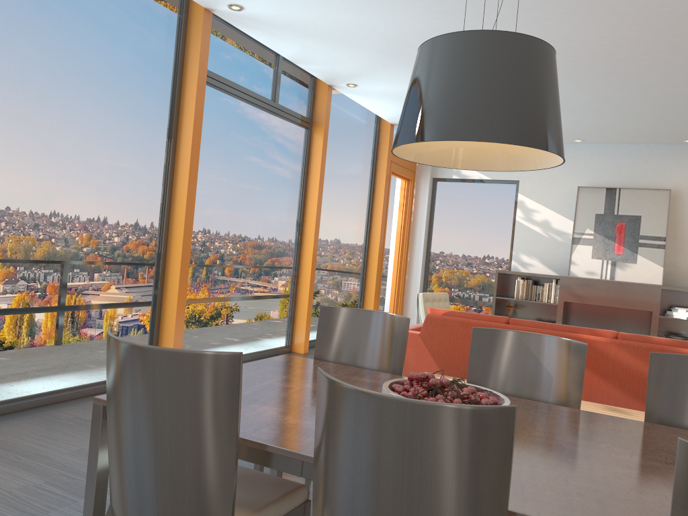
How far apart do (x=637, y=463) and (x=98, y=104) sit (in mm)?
4048

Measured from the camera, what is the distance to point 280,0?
15.3ft

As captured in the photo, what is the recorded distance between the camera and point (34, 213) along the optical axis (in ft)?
12.9

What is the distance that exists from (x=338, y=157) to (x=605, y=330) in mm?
4342

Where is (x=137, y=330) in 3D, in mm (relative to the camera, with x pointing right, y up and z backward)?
(-1678, -629, -4839)

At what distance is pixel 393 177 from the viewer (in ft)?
30.3

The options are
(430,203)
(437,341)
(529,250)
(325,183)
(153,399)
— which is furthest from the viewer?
(430,203)

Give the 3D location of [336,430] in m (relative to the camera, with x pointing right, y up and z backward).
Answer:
(-0.02, -0.39, -1.32)

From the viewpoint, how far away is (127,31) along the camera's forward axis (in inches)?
177

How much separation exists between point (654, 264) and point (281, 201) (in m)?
5.19

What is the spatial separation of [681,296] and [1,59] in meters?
8.22

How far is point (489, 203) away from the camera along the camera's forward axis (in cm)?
952

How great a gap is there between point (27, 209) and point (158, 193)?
3.89 ft

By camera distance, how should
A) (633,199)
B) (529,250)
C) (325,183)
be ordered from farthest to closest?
(529,250), (633,199), (325,183)

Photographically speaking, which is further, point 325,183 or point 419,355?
point 325,183

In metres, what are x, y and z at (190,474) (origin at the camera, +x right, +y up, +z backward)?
(-0.40, -0.58, -1.54)

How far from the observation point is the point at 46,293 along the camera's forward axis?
406 centimetres

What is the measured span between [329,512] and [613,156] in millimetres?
8544

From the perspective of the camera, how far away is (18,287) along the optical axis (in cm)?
388

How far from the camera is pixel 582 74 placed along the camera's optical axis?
227 inches

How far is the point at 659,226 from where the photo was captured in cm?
818

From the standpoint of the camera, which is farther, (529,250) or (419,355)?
(529,250)

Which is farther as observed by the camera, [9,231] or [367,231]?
[367,231]
